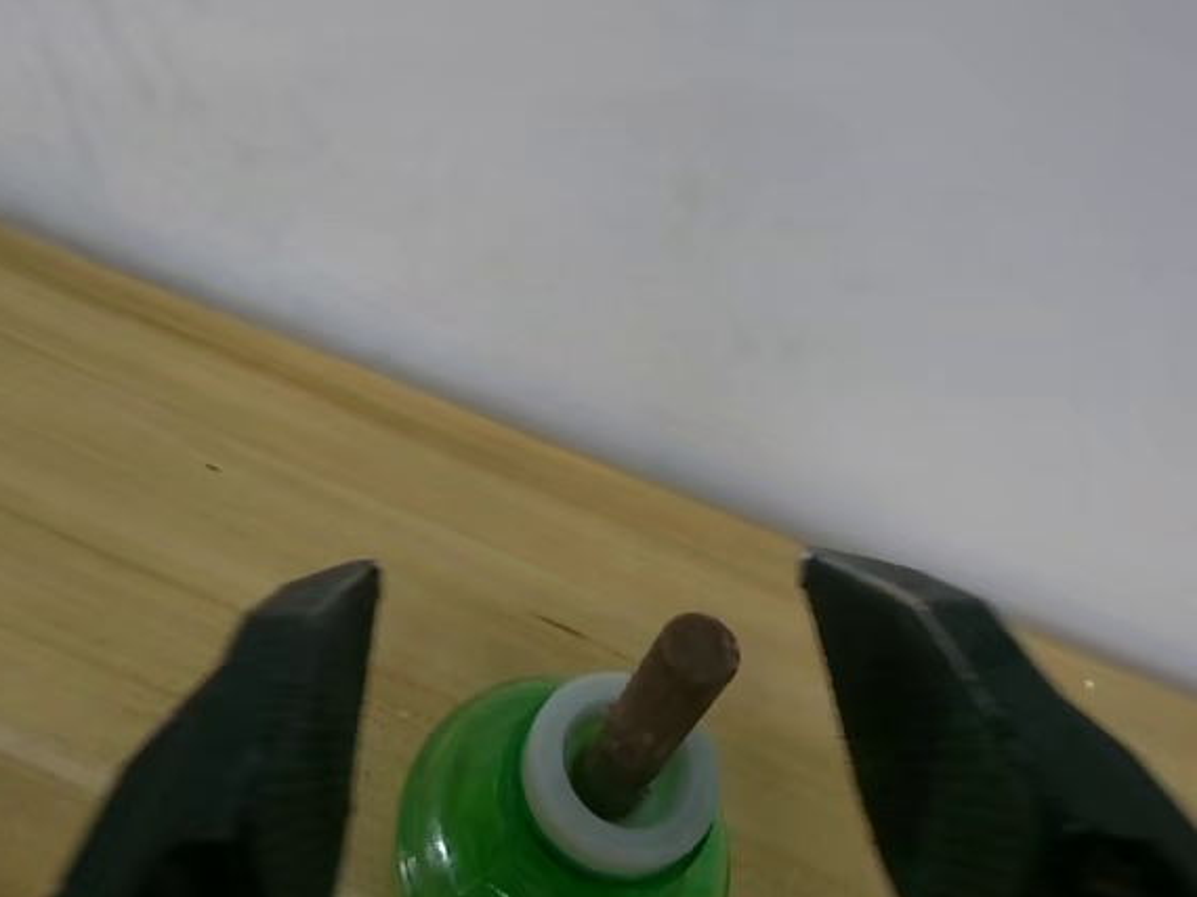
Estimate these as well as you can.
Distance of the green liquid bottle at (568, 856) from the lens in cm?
Approximately 8.7 cm.

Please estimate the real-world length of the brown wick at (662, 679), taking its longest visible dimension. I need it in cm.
Approximately 2.5 cm.

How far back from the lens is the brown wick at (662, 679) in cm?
Approximately 8.0 cm.

